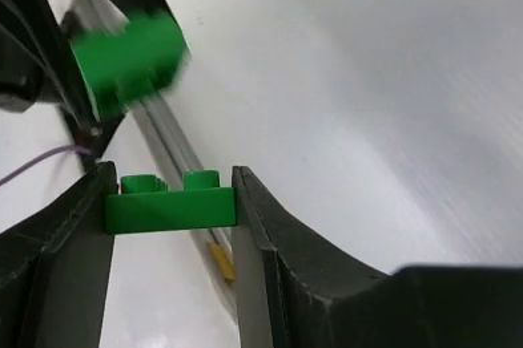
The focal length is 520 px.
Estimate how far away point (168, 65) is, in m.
0.17
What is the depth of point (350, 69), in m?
0.34
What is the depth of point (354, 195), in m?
0.33
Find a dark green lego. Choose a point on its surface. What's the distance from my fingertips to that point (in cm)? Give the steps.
Where the fingertips would meet: pixel (173, 176), depth ≈ 14.9 cm
Dark green lego: pixel (127, 65), depth ≈ 16.2 cm
Ahead = object depth - fingertip depth = 16.2 - 14.9 = 1.3 cm
Right of the fingertips ≈ -1.5 cm
Down from the fingertips ≈ -3.3 cm
Total distance = √(ahead² + right² + down²) = √(1.3² + (-1.5)² + (-3.3)²) = 3.9 cm
